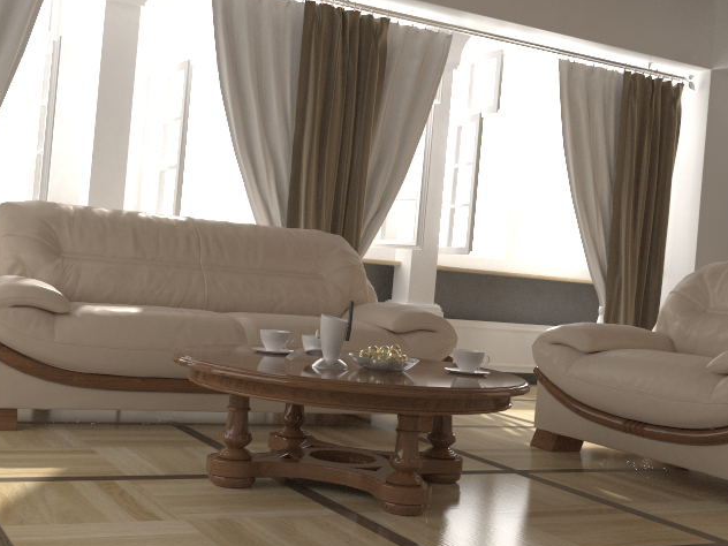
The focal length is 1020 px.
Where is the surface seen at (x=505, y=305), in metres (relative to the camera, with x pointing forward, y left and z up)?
(7.44, -1.02, -0.24)

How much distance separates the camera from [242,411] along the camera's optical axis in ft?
10.4

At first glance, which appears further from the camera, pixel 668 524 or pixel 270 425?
pixel 270 425

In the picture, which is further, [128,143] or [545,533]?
[128,143]

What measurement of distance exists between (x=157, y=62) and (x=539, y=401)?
318 cm

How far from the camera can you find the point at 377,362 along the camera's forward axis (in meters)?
3.16

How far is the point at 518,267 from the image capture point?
7625 millimetres

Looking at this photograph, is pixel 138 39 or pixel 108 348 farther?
pixel 138 39

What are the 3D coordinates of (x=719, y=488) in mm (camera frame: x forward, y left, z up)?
(3910, -1335, -812)

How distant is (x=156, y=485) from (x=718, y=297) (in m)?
2.64

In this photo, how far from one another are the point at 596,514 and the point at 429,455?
0.59 m

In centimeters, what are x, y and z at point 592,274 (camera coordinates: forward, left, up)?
(693, -153, -1)

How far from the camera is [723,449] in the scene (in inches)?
144

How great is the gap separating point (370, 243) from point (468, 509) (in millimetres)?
3062

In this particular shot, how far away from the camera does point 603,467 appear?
13.6 feet

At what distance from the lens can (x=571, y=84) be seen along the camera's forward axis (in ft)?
22.2

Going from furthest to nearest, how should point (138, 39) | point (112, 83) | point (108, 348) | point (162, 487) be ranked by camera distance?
1. point (138, 39)
2. point (112, 83)
3. point (108, 348)
4. point (162, 487)

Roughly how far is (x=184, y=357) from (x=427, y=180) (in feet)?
11.6

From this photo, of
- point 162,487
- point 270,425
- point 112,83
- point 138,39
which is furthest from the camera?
point 138,39

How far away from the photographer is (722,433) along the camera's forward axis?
3.64 metres

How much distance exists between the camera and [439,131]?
667 centimetres

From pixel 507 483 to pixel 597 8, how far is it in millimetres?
3952

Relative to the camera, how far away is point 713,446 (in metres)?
3.71
